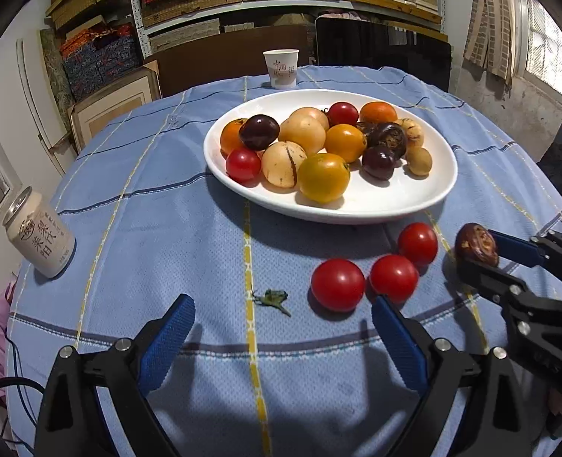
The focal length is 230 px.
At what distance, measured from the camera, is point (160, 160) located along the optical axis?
10.52 inches

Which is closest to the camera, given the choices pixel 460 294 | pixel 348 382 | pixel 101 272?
pixel 348 382

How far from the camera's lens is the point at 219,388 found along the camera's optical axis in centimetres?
10.4

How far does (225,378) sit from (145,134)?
0.413m

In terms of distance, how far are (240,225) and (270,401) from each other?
0.128 meters

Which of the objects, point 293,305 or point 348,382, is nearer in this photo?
point 348,382

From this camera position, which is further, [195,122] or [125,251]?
[195,122]

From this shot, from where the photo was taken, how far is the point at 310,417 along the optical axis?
0.092 m

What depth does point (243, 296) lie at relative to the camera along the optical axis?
14.2 centimetres

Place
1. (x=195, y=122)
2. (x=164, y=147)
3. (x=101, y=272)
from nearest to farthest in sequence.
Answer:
(x=101, y=272), (x=164, y=147), (x=195, y=122)

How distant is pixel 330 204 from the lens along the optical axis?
0.175 metres

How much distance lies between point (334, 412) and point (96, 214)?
0.996 feet

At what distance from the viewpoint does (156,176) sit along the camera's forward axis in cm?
24.2

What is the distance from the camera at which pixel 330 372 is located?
10.9 cm

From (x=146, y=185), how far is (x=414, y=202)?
0.277m

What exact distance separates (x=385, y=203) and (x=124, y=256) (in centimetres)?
23.0

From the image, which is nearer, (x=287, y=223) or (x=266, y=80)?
(x=287, y=223)

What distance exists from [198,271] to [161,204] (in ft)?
0.319

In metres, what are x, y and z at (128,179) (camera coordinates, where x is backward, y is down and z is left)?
(-0.249, -0.065, 0.200)

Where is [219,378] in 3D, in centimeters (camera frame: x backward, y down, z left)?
(-10.9, 8.5, 3.6)

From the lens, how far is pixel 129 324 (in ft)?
0.429

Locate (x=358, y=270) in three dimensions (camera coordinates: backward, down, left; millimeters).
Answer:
(-125, 24, -44)

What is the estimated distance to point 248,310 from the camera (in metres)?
0.136
